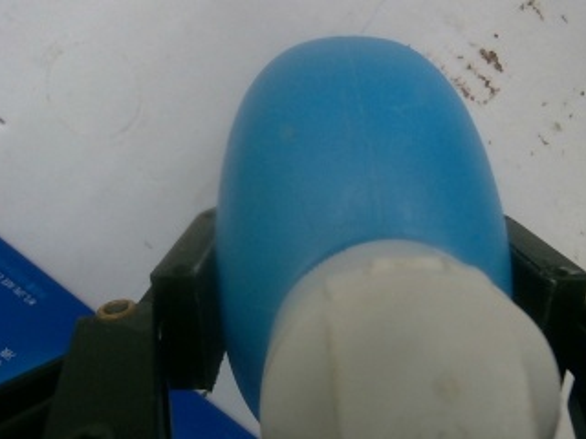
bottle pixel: <363, 165>
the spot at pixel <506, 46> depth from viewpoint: 20.8 centimetres
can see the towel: No
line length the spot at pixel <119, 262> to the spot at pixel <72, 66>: 10.8 centimetres
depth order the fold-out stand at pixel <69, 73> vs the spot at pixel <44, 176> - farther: Not in this picture
